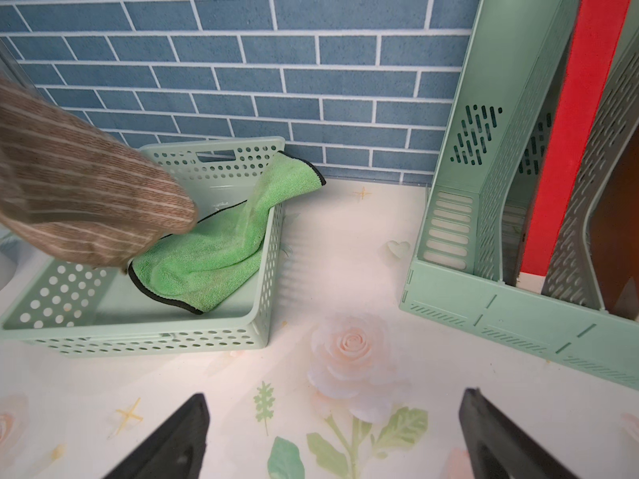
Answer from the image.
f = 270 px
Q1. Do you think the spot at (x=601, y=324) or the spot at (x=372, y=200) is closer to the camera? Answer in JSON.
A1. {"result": "spot at (x=601, y=324)"}

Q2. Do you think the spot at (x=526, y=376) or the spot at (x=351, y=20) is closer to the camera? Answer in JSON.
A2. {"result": "spot at (x=526, y=376)"}

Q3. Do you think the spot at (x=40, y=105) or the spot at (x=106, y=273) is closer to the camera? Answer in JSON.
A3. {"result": "spot at (x=40, y=105)"}

